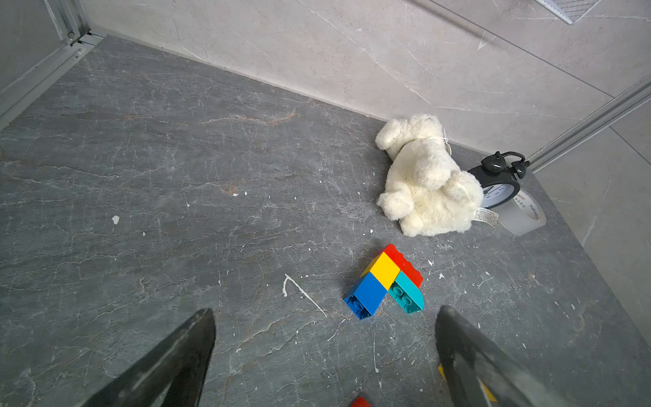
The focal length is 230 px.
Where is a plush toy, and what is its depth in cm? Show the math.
Position in the image: (432, 195)
Edge pixels: (427, 114), (431, 235)
Size in pixels = sqrt((431 - 427)^2 + (235 - 114)^2) = 121 px
Physical size: about 20.6 cm
Depth = focal length * physical size / size in pixels = 230 * 20.6 / 121 = 39.2 cm
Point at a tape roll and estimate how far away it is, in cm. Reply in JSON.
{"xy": [520, 212], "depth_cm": 47.6}
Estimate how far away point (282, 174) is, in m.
0.37
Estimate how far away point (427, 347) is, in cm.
30.2
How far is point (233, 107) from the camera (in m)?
0.42
